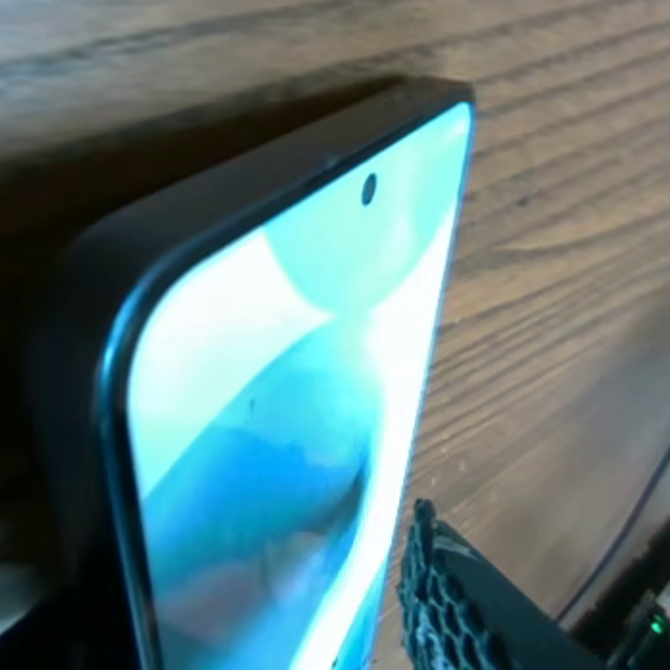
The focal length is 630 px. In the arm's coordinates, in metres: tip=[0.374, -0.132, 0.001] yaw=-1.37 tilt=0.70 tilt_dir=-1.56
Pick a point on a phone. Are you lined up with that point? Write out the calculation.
Phone: pixel (239, 325)
Spot straight below the gripper: (287, 546)
Error right in the image ≈ -0.011 m
Error up in the image ≈ 0.047 m
Image right, in the arm's axes = (cos(yaw), sin(yaw)) = (cos(-1.37), sin(-1.37)) = (0.199, -0.980)
Image up, in the arm's axes = (-sin(yaw), cos(yaw)) = (0.980, 0.199)
Move = error right × image right + error up × image up = -0.011 × (0.199, -0.980) + 0.047 × (0.980, 0.199) = (0.044, 0.020) m
New position = tip + move = (0.374, -0.132) + (0.044, 0.020) = (0.418, -0.112) m
Distance to move = √(0.044² + 0.020²) = 0.048 m
Lined up (within 0.02 m)? 0.048 ≥ 0.02, so no
